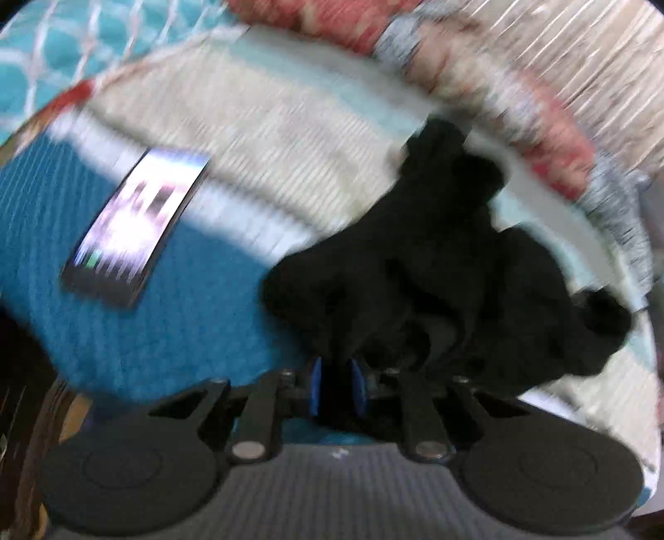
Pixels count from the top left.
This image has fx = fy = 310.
How far is it from the surface at (422, 54) over to the surface at (513, 72)?
About 0.333 metres.
Which is at less depth: the surface at (478, 430) or the surface at (513, 72)?
The surface at (478, 430).
camera distance: the surface at (270, 250) less than the surface at (229, 58)? True or false?
True.
